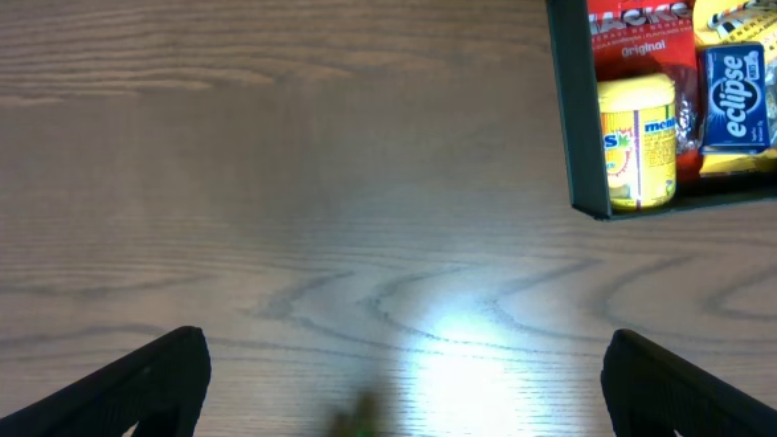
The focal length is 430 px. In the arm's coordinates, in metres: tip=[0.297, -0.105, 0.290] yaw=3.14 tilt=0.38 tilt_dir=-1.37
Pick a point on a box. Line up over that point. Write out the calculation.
Box: at (771, 187)
Where the gripper would land: (426, 209)
Error right in the picture ≈ 0.256 m
Error up in the picture ≈ 0.027 m
Picture right, in the arm's axes = (cos(yaw), sin(yaw)) = (cos(3.14), sin(3.14)) = (-1.000, 0.002)
Picture up, in the arm's axes = (-sin(yaw), cos(yaw)) = (-0.002, -1.000)
Move = error right × picture right + error up × picture up = 0.256 × (-1.000, 0.002) + 0.027 × (-0.002, -1.000) = (-0.256, -0.026) m
Goal = tip + move = (0.297, -0.105) + (-0.256, -0.026) = (0.041, -0.131) m
Distance to move = √((-0.256)² + (-0.026)²) = 0.257 m
Lined up before moving (within 0.02 m)? 0.257 ≥ 0.02, so no
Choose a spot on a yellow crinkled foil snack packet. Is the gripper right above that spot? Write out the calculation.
Yellow crinkled foil snack packet: at (740, 13)
Where the gripper would land: (426, 209)
Error right in the picture ≈ 0.230 m
Error up in the picture ≈ 0.154 m
Picture right, in the arm's axes = (cos(yaw), sin(yaw)) = (cos(3.14), sin(3.14)) = (-1.000, 0.002)
Picture up, in the arm's axes = (-sin(yaw), cos(yaw)) = (-0.002, -1.000)
Move = error right × picture right + error up × picture up = 0.230 × (-1.000, 0.002) + 0.154 × (-0.002, -1.000) = (-0.230, -0.154) m
Goal = tip + move = (0.297, -0.105) + (-0.230, -0.154) = (0.067, -0.259) m
Distance to move = √((-0.230)² + (-0.154)²) = 0.277 m
Lined up (within 0.02 m)? 0.277 ≥ 0.02, so no
